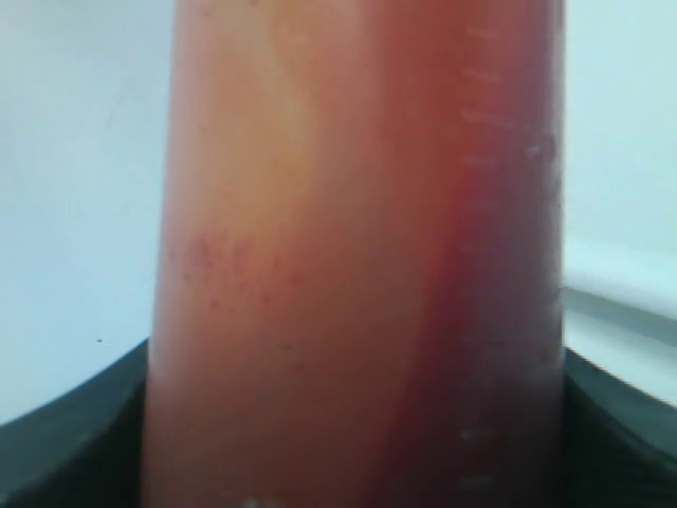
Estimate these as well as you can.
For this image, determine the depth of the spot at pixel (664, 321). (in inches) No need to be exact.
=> 6 inches or so.
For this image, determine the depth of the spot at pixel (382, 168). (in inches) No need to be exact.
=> 3 inches or so.
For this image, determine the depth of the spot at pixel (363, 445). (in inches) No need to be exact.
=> 3 inches or so.
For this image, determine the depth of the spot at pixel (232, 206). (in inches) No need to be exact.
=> 3 inches or so.
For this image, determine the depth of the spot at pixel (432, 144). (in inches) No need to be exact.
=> 3 inches or so.
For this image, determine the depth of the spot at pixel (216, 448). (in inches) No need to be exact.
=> 3 inches or so.
